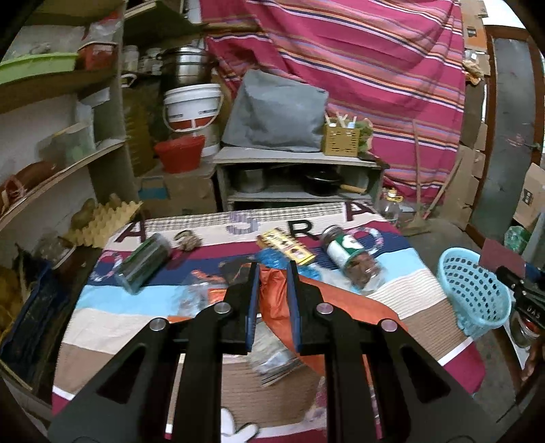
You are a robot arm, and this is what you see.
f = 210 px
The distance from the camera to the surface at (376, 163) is 80.4 cm.
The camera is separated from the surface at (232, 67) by 95.6 cm.
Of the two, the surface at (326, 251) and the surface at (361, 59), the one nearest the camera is the surface at (326, 251).
